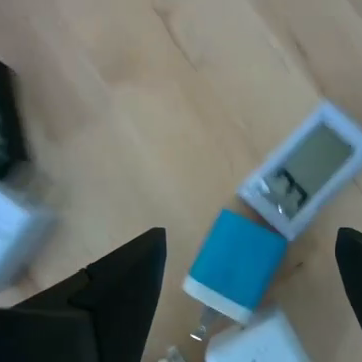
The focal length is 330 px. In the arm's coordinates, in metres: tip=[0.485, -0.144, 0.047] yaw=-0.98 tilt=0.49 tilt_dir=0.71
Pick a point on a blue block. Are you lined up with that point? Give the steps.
Blue block: pixel (236, 264)
Where the gripper would land: (253, 238)
Offset right in the image ≈ -0.007 m
Offset up in the image ≈ -0.011 m
Image right, in the arm's axes = (cos(yaw), sin(yaw)) = (cos(-0.98), sin(-0.98)) = (0.557, -0.830)
Image up, in the arm's axes = (-sin(yaw), cos(yaw)) = (0.830, 0.557)
Move = offset right × image right + offset up × image up = -0.007 × (0.557, -0.830) + (-0.011) × (0.830, 0.557) = (-0.013, 0.000) m
Target = tip + move = (0.485, -0.144) + (-0.013, 0.000) = (0.472, -0.144) m
Distance to move = √((-0.013)² + 0.000²) = 0.013 m
Lined up (within 0.02 m)? 0.013 < 0.02, so yes
